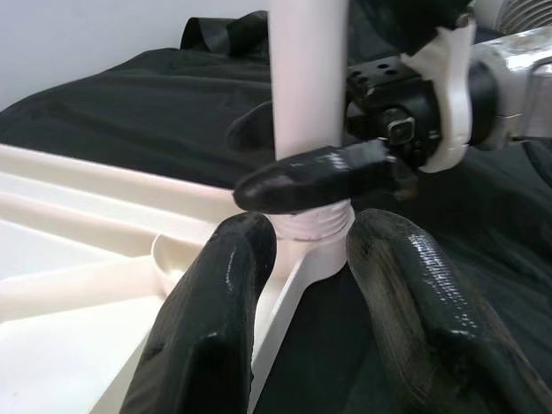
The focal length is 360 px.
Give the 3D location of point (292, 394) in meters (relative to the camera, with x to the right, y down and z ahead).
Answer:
(0.008, 0.093, 0.179)

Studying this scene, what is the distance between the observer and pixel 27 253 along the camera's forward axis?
0.805 feet

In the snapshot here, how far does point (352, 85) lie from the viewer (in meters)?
0.195

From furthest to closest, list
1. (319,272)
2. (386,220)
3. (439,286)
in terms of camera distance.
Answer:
(319,272)
(386,220)
(439,286)

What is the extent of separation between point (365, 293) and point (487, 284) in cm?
17.6

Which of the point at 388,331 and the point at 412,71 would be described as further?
the point at 412,71

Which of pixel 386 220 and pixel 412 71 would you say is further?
pixel 412 71

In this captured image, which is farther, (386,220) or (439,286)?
(386,220)

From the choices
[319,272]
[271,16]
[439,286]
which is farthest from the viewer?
[319,272]

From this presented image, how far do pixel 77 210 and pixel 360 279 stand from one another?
0.232 metres

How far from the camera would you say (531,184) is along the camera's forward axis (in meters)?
0.275

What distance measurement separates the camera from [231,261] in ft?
0.232

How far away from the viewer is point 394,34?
161 mm

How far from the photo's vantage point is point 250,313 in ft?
0.227

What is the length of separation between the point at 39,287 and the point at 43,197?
0.287 feet

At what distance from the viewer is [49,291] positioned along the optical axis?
0.214 metres

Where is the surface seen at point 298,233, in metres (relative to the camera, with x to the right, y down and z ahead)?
(0.012, 0.015, 0.200)

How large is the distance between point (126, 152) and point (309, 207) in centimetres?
23.7

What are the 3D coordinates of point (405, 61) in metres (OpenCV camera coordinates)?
(0.068, -0.076, 0.188)

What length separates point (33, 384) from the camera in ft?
0.590

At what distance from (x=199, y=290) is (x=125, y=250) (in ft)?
0.647

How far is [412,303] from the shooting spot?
0.204 feet
